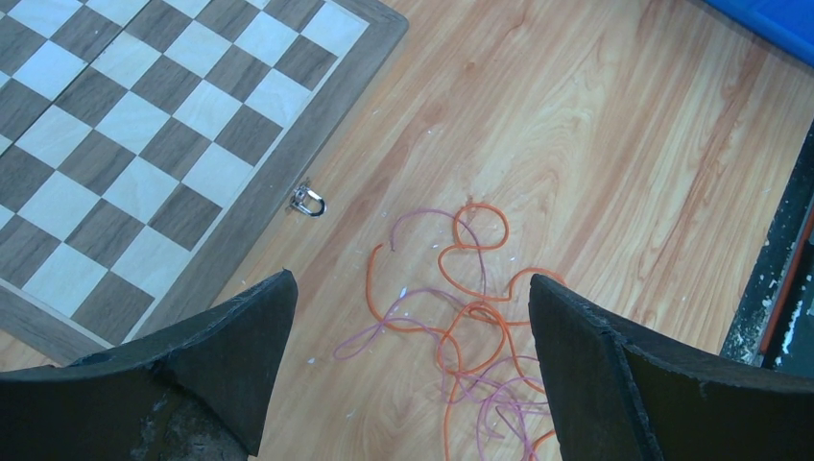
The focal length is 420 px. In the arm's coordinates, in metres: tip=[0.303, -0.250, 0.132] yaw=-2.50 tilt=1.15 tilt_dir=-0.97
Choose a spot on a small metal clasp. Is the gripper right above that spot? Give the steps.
Small metal clasp: pixel (303, 192)
Spot straight below the gripper: (395, 308)
Error right in the image: about -0.060 m
Error up in the image: about 0.071 m
Image right, in the arm's axes = (cos(yaw), sin(yaw)) = (cos(-2.50), sin(-2.50)) = (-0.801, -0.598)
Image up, in the arm's axes = (-sin(yaw), cos(yaw)) = (0.598, -0.801)
Move = error right * image right + error up * image up = -0.060 * (-0.801, -0.598) + 0.071 * (0.598, -0.801) = (0.091, -0.021) m
Goal = tip + move = (0.303, -0.250) + (0.091, -0.021) = (0.394, -0.271) m
Distance to move = sqrt(0.091^2 + (-0.021)^2) = 0.093 m
Lined up (within 0.02 m)? 0.093 >= 0.02, so no
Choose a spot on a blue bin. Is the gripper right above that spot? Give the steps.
Blue bin: pixel (778, 19)
Spot straight below the gripper: (395, 308)
Error right in the image: about 0.296 m
Error up in the image: about 0.228 m
Image right, in the arm's axes = (cos(yaw), sin(yaw)) = (cos(-2.50), sin(-2.50)) = (-0.801, -0.598)
Image up, in the arm's axes = (-sin(yaw), cos(yaw)) = (0.598, -0.801)
Move = error right * image right + error up * image up = 0.296 * (-0.801, -0.598) + 0.228 * (0.598, -0.801) = (-0.101, -0.360) m
Goal = tip + move = (0.303, -0.250) + (-0.101, -0.360) = (0.202, -0.610) m
Distance to move = sqrt((-0.101)^2 + (-0.360)^2) = 0.374 m
Lined up (within 0.02 m)? 0.374 >= 0.02, so no
